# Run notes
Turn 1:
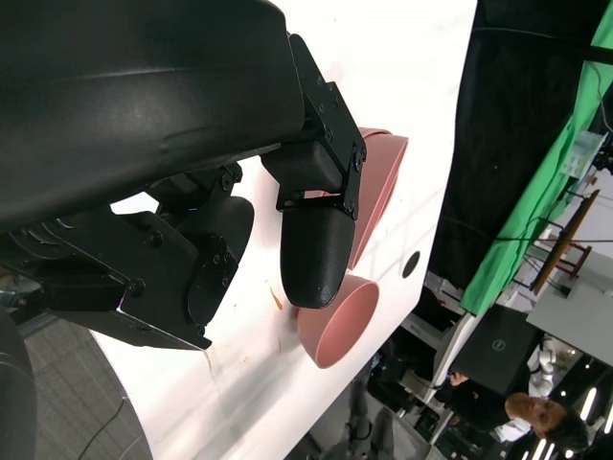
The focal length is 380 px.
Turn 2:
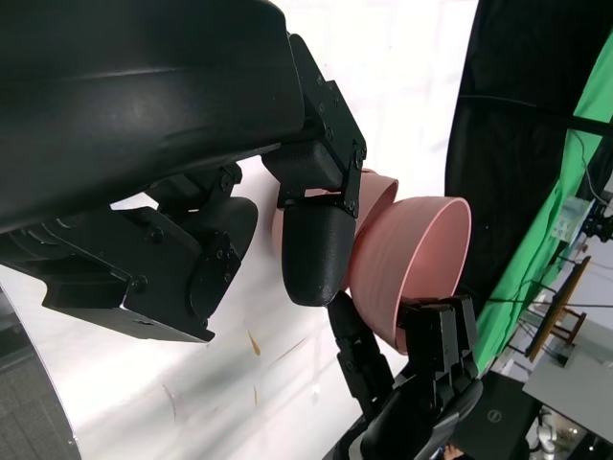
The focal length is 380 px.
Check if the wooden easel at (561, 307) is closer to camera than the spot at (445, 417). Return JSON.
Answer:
{"value": false}
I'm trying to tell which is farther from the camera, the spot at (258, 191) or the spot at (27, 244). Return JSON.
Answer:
{"value": "spot at (258, 191)"}
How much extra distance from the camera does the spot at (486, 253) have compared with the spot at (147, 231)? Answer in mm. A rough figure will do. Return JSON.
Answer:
{"value_mm": 871}
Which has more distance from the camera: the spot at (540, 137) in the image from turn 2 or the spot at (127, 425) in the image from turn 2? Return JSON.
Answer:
{"value": "spot at (540, 137) in the image from turn 2"}
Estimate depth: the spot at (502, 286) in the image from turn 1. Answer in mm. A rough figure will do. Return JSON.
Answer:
{"value_mm": 1234}
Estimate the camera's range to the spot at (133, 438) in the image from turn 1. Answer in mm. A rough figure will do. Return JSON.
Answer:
{"value_mm": 1226}
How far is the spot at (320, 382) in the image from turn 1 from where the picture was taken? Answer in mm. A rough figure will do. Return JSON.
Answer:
{"value_mm": 649}
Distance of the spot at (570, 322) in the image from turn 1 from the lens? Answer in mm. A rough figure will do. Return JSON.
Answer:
{"value_mm": 1387}
